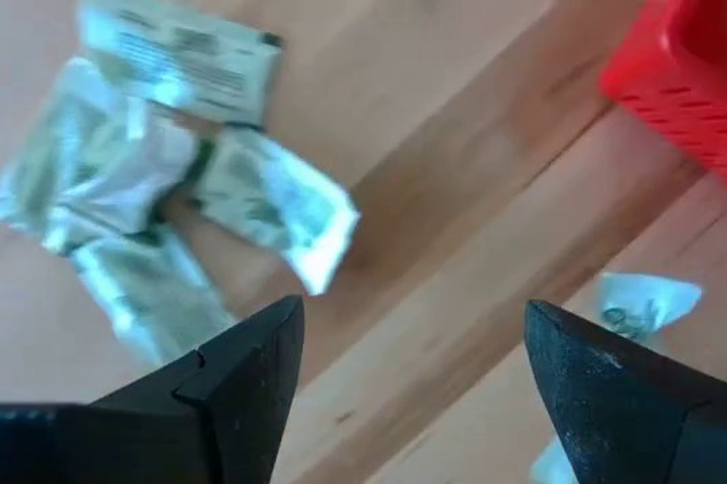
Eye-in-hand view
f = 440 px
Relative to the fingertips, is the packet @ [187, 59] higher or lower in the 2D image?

higher

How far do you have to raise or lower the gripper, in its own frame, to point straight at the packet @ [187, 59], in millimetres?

up 65 millimetres

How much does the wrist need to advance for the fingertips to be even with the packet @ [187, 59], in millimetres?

approximately 63 millimetres

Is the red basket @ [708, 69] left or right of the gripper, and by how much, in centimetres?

right 7.4 centimetres

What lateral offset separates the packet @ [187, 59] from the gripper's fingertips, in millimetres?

left 76 millimetres

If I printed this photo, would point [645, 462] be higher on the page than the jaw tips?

no

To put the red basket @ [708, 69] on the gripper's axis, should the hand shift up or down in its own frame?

up

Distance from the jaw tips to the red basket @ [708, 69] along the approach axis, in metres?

approximately 0.024 metres

